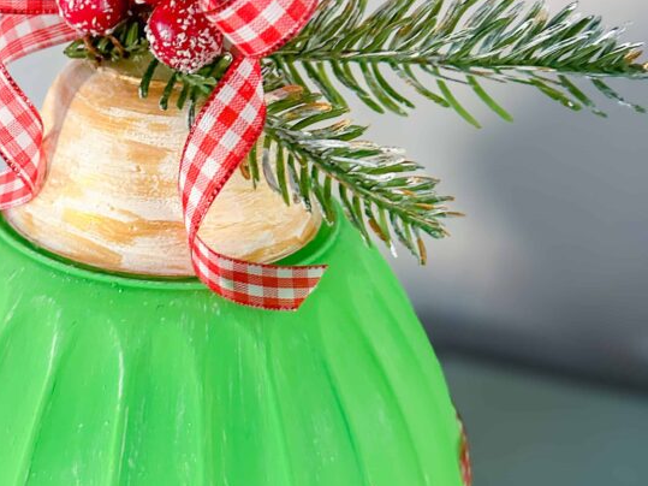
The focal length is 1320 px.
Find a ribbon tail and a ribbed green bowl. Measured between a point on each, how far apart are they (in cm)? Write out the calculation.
Ribbon tail: pixel (209, 178), depth ≈ 30.3 cm
Ribbed green bowl: pixel (144, 452), depth ≈ 30.8 cm
Offset across the image ≈ 6.6 cm
Depth offset = 30.8 − 30.3 = 0.5 cm
Total distance = √(offset across the image² + depth offset²) = √(6.6² + 0.5²) = 6.6 cm
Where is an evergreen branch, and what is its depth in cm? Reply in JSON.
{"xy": [327, 160], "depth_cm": 30.7}
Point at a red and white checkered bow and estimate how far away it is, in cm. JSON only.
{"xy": [220, 128], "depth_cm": 30.2}
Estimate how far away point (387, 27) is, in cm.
31.4
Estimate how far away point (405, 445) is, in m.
0.339
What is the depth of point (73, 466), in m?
0.308
